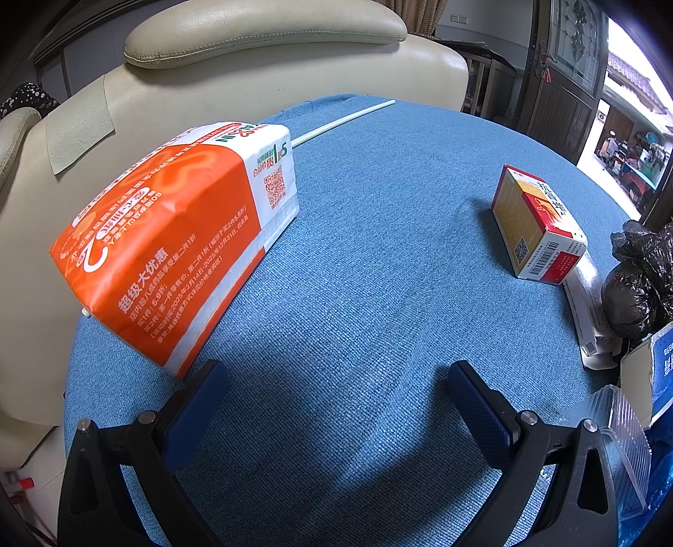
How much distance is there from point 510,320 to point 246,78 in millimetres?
425

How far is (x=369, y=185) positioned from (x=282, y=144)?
3.85 inches

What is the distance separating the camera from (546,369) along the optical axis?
104 millimetres

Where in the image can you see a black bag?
(639, 286)

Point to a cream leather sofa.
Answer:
(253, 55)

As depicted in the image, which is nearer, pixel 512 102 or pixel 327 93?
pixel 327 93

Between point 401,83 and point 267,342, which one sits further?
point 401,83

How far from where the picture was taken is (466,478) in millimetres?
78

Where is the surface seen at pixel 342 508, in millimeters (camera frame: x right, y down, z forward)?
(3, 87, 75)

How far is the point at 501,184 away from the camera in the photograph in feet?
0.533

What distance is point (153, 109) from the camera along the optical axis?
8.24 inches

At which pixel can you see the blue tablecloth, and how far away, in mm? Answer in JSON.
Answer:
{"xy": [358, 253], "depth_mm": 153}

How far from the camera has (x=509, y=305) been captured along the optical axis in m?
0.130

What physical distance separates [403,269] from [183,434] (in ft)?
0.442

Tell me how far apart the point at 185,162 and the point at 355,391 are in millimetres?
124

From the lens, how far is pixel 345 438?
0.093 meters

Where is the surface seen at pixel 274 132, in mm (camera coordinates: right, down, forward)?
(-31, -80, 112)

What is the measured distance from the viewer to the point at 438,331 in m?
0.122

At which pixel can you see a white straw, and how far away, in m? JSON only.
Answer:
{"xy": [342, 120], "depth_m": 0.298}

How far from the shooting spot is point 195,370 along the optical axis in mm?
108

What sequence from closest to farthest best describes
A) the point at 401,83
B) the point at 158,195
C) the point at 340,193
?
the point at 158,195 < the point at 340,193 < the point at 401,83
